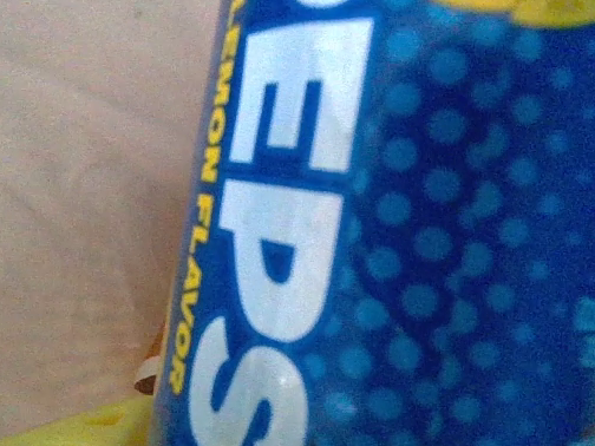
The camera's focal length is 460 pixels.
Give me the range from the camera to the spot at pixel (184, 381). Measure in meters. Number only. 0.060
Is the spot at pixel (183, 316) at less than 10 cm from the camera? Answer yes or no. Yes.
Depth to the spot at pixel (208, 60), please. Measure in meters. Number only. 0.184
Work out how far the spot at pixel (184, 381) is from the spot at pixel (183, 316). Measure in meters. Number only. 0.009
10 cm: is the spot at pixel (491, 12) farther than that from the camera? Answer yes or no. No.
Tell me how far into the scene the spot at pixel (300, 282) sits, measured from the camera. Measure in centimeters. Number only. 5.4
